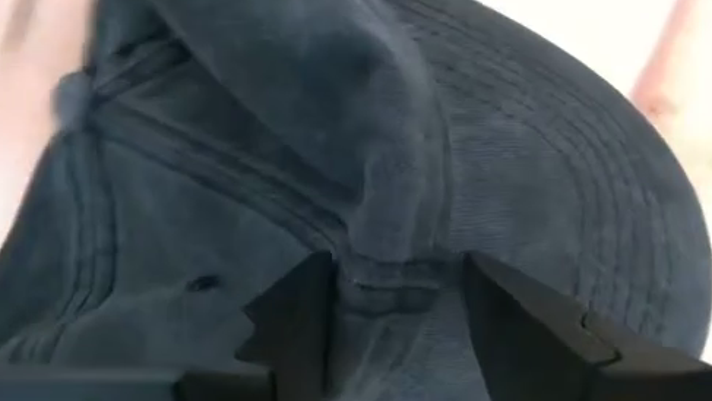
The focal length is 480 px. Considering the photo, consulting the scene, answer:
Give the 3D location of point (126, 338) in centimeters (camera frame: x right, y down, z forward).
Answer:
(-5.8, 3.5, 11.9)

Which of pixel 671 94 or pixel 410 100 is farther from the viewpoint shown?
pixel 671 94

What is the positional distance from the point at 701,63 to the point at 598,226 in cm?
7.8

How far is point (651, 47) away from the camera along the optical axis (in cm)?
15.4

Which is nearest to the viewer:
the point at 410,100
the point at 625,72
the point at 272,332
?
the point at 272,332

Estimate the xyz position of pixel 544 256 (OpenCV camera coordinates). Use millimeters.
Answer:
(49, 15, 123)

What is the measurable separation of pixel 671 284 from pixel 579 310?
0.072m

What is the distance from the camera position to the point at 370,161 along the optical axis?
0.368 feet

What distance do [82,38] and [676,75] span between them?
197mm

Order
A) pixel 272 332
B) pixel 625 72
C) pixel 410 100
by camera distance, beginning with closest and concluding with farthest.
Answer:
pixel 272 332
pixel 410 100
pixel 625 72

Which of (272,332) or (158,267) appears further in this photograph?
(158,267)

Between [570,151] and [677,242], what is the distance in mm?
38

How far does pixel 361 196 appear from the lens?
115 mm

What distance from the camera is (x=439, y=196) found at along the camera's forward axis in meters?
0.117

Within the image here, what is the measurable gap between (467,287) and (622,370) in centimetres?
4.7

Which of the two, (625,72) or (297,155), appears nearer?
(297,155)

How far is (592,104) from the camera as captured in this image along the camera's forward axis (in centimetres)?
13.1

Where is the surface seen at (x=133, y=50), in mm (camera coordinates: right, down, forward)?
(-62, -42, 131)

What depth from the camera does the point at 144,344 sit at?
0.118 m

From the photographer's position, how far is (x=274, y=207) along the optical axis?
12.2 cm

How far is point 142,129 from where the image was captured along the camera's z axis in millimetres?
129

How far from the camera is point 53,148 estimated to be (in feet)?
0.435

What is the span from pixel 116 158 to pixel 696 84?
0.184 meters
